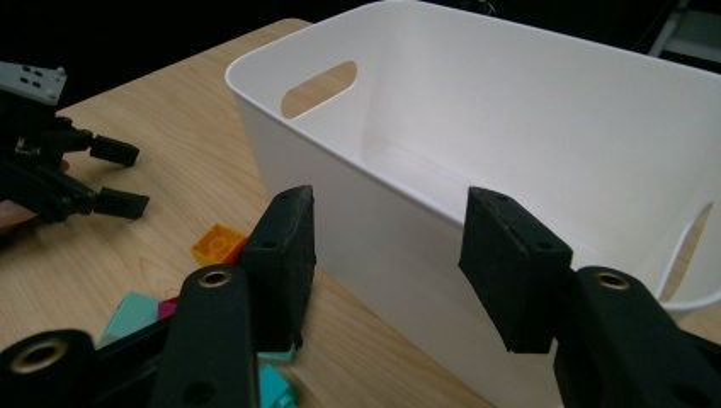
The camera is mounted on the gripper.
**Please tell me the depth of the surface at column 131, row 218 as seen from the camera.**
33.6 centimetres

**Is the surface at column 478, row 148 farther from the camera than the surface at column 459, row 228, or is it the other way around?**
The surface at column 478, row 148

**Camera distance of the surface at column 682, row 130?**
21.5 centimetres

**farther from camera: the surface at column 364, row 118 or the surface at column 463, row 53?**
The surface at column 364, row 118

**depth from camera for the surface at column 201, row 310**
6.0 centimetres

